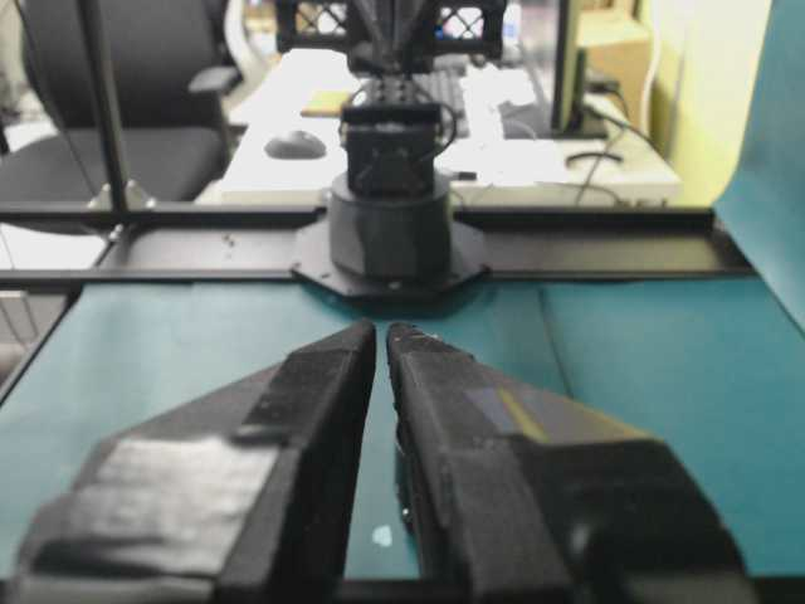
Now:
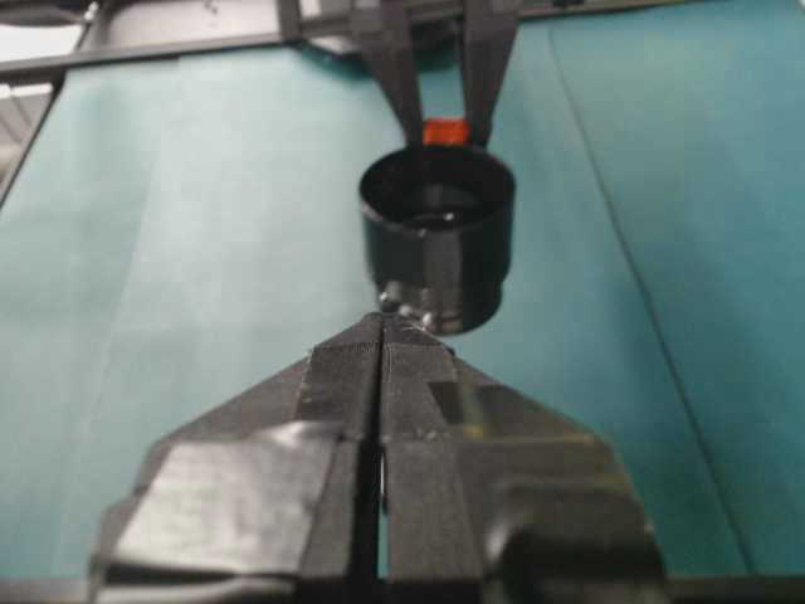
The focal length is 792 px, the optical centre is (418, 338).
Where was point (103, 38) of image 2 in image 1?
[124, 258]
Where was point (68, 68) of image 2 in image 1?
[86, 282]
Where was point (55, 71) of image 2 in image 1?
[74, 283]
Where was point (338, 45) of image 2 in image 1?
[344, 288]
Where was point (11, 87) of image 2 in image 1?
[30, 294]
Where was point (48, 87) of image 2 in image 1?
[64, 298]
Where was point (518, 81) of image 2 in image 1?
[511, 334]
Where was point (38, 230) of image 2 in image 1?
[32, 434]
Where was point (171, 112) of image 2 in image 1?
[179, 332]
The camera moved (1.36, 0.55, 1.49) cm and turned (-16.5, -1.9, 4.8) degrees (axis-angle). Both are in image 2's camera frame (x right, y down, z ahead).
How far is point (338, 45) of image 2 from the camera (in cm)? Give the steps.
Same point in image 1: (344, 288)
Lens distortion: small
Corrected for the turn = (344, 288) rotated by (16.5, 1.9, -4.8) degrees = (353, 55)
Shift in x = 353 - 338 = 15 px
Pixels from centre = 353 - 418 = -65 px
Depth = (focal length * move right - pixels from centre * move ahead) / shift = (792 * 1.36 - (-65) * 1.49) / 15 = (1077.12 - (-96.85)) / 15 = 1173.97 / 15 = 78.3 cm
